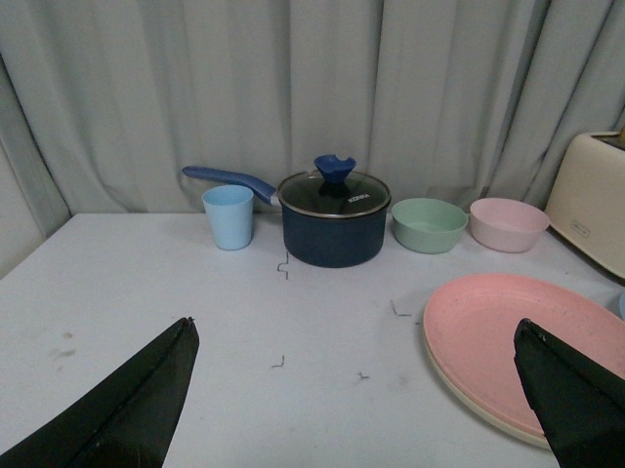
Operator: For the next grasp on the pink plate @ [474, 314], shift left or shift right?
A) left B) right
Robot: B) right
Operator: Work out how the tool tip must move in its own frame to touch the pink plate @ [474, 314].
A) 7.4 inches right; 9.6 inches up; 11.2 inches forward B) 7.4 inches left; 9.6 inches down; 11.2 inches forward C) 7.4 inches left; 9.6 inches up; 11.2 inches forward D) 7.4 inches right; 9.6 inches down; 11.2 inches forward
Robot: D) 7.4 inches right; 9.6 inches down; 11.2 inches forward
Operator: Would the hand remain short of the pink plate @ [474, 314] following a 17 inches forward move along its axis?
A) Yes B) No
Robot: B) No
